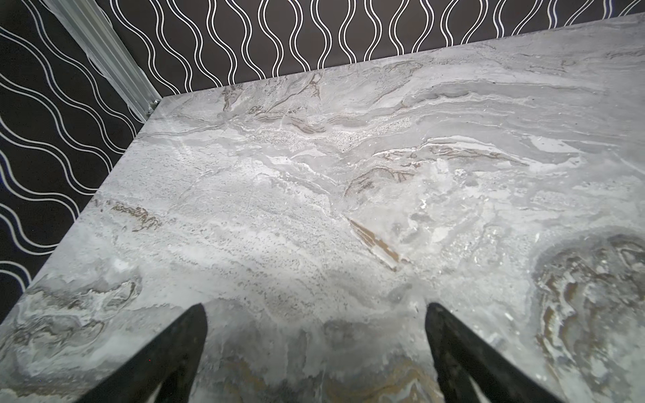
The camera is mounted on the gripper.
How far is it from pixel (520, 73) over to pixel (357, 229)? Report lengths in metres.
0.295
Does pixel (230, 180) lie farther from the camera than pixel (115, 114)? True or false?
false
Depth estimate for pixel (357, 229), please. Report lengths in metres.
0.182
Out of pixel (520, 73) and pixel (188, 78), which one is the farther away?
pixel (188, 78)
